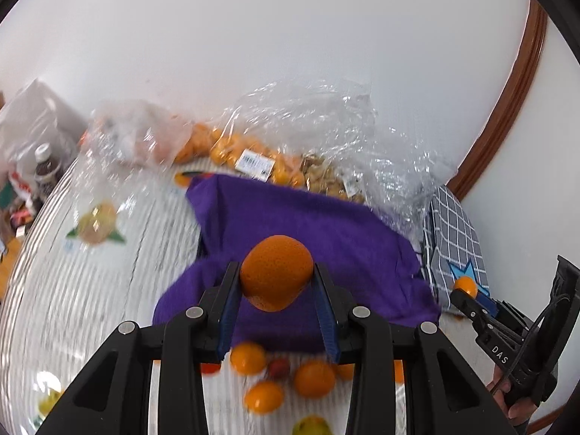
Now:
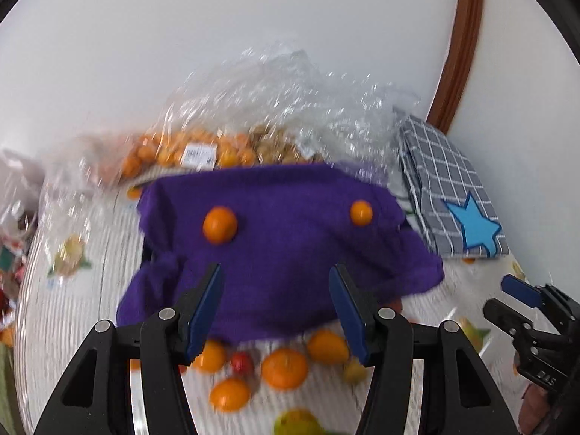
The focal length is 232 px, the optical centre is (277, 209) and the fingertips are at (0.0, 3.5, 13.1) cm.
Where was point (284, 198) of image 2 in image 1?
[326, 227]
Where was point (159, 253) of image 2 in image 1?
[211, 248]
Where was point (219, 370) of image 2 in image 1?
[259, 373]
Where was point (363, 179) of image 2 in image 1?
[392, 227]
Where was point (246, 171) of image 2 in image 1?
[295, 192]
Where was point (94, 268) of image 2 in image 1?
[128, 245]
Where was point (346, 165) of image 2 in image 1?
[382, 212]
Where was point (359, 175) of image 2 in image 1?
[390, 223]
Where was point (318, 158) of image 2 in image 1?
[357, 199]
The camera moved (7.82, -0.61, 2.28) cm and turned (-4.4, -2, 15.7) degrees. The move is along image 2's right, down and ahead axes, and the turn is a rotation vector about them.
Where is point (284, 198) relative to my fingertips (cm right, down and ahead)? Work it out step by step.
Match in image 1: (326, 227)
Lens distortion: small
Corrected for the turn = (326, 227) rotated by (4.4, 2, -15.7) degrees = (335, 194)
Parallax in x = 335 - 284 = 51 px
Pixels from centre = 335 - 277 = 58 px
Depth = (focal length * move right - pixels from centre * move ahead) / parallax = (232 * 7.82 - 58 * 2.28) / 51 = (1814.24 - 132.24) / 51 = 1682 / 51 = 33.0 cm
Right of the camera = (x - centre x) * depth / focal length = (284 - 277) * 33.0 / 232 = 1.0 cm
Down from the camera = (y - centre y) * depth / focal length = (198 - 209) * 33.0 / 232 = -1.6 cm
Offset = (right, down, depth) - fingertips = (1.0, -1.6, 33.0) - (0.0, 3.5, 13.1) = (1.0, -5.1, 19.9) cm
Between the fingers? no
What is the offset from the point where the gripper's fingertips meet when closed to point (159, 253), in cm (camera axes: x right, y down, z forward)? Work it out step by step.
Match in image 1: (211, 248)
Lens distortion: too large to triangulate
Estimated depth: about 23.0 cm
Right of the camera: about -13.0 cm
Down from the camera: about 4.9 cm
Offset = (right, down, depth) - fingertips = (-13.0, 4.9, 23.0) - (0.0, 3.5, 13.1) = (-13.0, 1.4, 9.9) cm
Between the fingers? no
